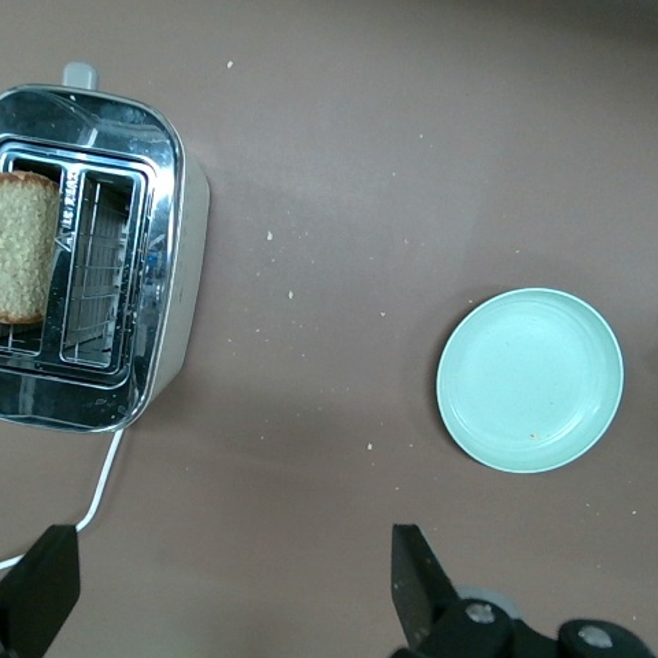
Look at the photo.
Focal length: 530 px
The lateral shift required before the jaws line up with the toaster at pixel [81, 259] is 131 mm to the left.
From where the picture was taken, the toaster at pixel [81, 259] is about 395 mm away.
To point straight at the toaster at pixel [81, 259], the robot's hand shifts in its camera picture up.
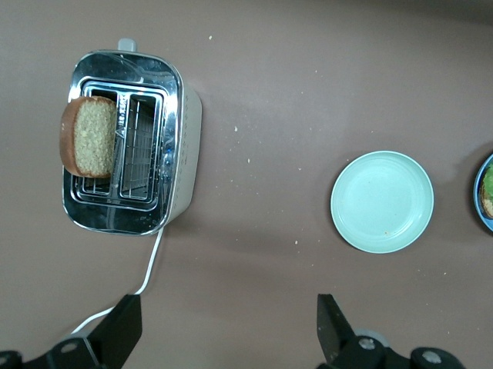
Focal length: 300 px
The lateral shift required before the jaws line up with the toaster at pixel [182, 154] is 86 mm to the left.
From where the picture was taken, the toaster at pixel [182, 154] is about 429 mm away.
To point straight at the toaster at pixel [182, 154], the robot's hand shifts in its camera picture up.
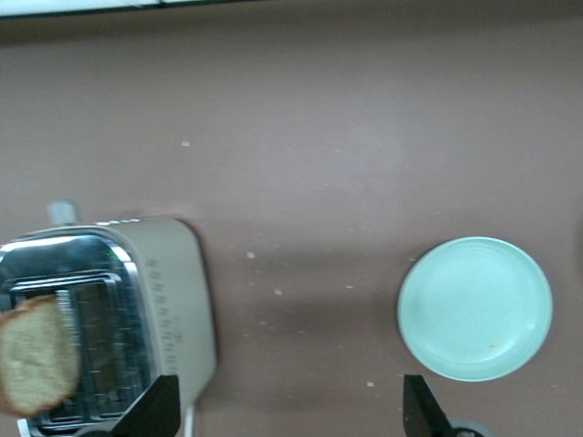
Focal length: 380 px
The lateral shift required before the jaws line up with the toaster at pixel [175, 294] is 153 mm to the left.
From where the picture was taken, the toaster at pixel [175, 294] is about 437 mm away.
